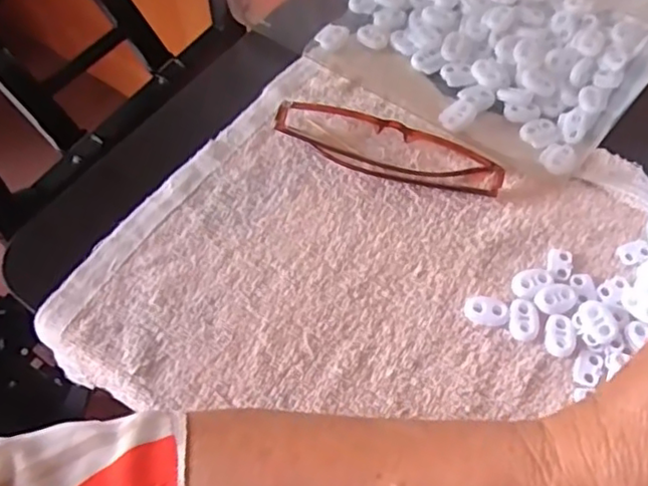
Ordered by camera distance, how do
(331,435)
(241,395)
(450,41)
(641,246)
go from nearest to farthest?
1. (331,435)
2. (241,395)
3. (641,246)
4. (450,41)

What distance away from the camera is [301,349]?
32.1cm

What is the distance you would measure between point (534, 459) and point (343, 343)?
125 millimetres

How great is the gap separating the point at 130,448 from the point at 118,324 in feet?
0.311

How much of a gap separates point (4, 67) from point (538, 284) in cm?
55.6

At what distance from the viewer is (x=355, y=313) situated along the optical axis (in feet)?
1.085

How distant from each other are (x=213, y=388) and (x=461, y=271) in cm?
14.3

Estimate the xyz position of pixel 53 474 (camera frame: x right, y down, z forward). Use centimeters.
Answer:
(-10.0, 8.6, 24.1)

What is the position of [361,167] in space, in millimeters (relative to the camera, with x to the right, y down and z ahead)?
(22, -45, 377)

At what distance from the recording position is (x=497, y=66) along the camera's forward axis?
39.6 centimetres

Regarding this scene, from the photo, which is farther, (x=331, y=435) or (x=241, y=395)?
(x=241, y=395)

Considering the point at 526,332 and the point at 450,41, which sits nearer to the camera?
the point at 526,332

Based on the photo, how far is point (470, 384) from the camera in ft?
1.020

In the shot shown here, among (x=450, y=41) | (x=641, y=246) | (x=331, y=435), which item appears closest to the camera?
(x=331, y=435)

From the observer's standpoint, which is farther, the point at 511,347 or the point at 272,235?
the point at 272,235

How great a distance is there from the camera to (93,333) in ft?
1.071

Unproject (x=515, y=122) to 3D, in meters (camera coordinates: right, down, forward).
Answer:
(0.119, -0.075, 0.388)

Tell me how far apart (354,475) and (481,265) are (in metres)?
0.154

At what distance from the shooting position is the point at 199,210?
364 millimetres

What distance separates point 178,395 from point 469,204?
0.189 m

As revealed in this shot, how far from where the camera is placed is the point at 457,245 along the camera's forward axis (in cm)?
35.0

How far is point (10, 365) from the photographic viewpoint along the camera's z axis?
738mm

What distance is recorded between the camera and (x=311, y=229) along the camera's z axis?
0.357 meters
